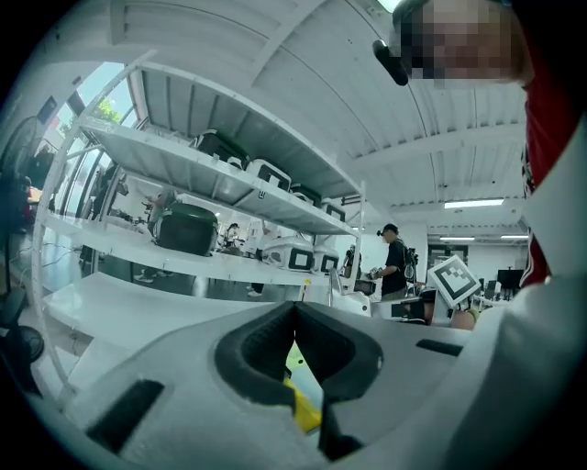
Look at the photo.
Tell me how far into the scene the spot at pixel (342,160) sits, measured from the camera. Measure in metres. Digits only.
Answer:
2.035
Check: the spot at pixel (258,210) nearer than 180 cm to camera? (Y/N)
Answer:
Y
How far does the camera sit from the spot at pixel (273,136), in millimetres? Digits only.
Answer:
799
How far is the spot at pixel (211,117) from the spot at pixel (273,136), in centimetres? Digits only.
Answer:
43.9
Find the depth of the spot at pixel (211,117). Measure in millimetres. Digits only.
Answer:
653
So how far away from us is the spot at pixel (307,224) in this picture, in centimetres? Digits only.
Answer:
123.9
